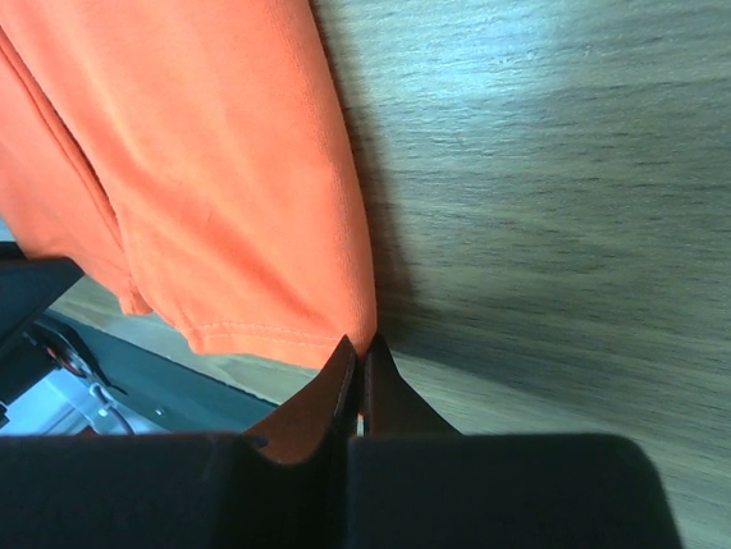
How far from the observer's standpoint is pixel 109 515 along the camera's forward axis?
0.031 metres

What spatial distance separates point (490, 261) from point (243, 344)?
0.105 m

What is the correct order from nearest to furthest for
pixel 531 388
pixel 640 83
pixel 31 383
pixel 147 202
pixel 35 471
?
pixel 35 471 < pixel 640 83 < pixel 531 388 < pixel 147 202 < pixel 31 383

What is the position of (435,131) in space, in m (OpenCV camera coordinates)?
(0.013, -0.027, 0.094)

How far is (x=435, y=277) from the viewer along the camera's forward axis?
121 mm

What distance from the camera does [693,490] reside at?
117 mm

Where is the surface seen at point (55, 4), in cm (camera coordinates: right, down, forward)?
(-7.9, -6.9, 13.0)

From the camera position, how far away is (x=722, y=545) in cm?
12.3

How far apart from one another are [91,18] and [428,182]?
0.094 metres

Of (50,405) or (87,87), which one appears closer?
(87,87)

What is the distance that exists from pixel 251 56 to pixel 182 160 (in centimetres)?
4.9

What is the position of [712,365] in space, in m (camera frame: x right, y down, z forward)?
(0.066, 0.017, 0.092)

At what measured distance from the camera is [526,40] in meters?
0.075

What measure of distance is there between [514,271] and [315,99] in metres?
0.054

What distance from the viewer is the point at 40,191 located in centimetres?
21.4

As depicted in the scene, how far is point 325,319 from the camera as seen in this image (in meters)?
0.142

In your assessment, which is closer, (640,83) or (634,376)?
(640,83)

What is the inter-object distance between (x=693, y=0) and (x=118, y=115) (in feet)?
0.460

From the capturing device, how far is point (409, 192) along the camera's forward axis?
0.356 feet

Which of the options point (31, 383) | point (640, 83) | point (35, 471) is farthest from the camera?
point (31, 383)

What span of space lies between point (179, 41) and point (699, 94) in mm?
101

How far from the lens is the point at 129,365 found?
0.380 m

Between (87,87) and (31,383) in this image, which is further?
(31,383)
